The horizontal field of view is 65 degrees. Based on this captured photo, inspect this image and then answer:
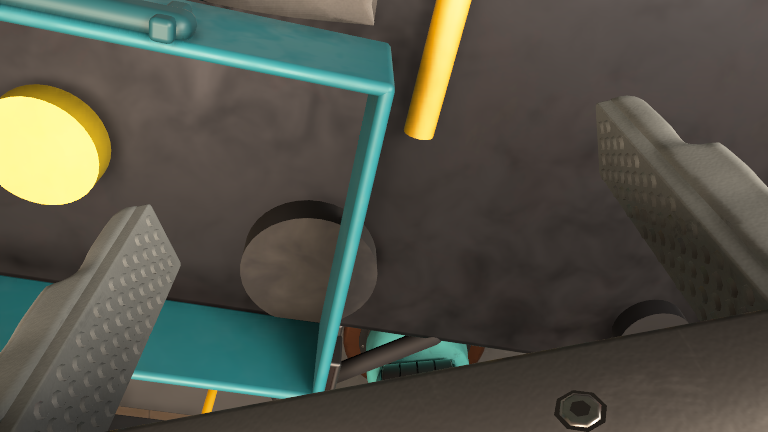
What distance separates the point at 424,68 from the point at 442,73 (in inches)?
0.59

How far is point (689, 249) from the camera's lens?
3.99 inches

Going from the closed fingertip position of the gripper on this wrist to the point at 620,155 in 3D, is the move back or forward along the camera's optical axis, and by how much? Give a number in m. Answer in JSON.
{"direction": "back", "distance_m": 0.023}

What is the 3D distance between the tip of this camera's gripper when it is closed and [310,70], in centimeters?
24.6

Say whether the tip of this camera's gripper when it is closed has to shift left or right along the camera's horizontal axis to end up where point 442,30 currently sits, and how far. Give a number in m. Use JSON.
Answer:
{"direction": "right", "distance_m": 0.047}

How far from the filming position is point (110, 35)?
1.195 feet

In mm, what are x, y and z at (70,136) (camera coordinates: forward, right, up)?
(499, -258, 65)

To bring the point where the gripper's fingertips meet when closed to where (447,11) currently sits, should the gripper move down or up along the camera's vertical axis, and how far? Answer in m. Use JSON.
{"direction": "up", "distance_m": 0.146}

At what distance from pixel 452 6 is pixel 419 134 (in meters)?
0.11

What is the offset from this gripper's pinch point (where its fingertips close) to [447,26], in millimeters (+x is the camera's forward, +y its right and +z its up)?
(308, 51, 137)

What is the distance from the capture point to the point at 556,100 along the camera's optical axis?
52.1 cm

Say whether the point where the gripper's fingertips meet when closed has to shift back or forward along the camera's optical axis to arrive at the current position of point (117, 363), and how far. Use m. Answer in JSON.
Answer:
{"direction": "back", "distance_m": 0.029}

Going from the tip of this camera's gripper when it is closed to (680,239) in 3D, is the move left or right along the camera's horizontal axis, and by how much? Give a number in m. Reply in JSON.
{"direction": "right", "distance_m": 0.054}

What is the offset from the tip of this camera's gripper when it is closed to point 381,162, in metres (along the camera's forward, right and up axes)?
(0.396, 0.000, 0.041)

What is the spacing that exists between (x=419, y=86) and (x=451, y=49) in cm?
3.9

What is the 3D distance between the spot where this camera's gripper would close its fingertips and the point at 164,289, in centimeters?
5.8

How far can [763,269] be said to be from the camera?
0.09m

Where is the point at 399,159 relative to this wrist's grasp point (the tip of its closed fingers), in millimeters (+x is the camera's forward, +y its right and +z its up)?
(395, 17, 44)

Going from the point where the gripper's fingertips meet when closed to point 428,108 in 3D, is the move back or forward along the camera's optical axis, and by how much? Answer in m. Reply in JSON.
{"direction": "forward", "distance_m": 0.342}

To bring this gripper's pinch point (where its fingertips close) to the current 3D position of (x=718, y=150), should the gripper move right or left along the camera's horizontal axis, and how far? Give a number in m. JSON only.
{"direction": "right", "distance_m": 0.064}
